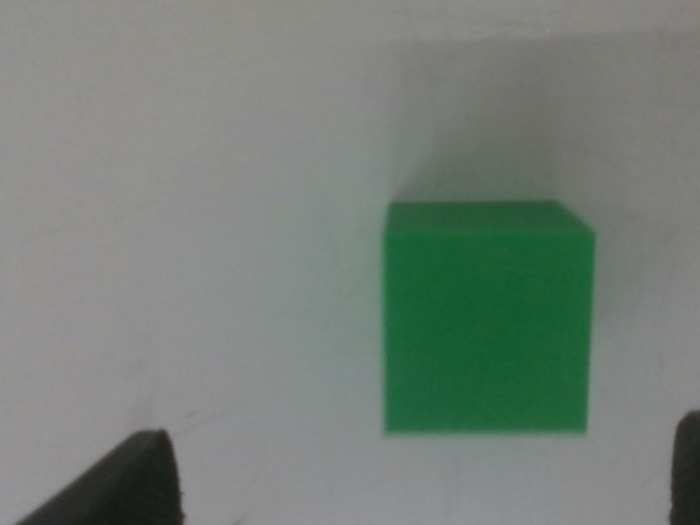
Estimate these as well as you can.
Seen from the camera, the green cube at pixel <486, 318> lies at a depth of 18.3cm.
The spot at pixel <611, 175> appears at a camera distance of 22.7cm.
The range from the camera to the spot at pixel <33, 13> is 22.7cm.
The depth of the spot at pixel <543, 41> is 22.1cm.
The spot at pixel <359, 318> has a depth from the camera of 23.8cm.
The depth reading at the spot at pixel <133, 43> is 22.7cm.
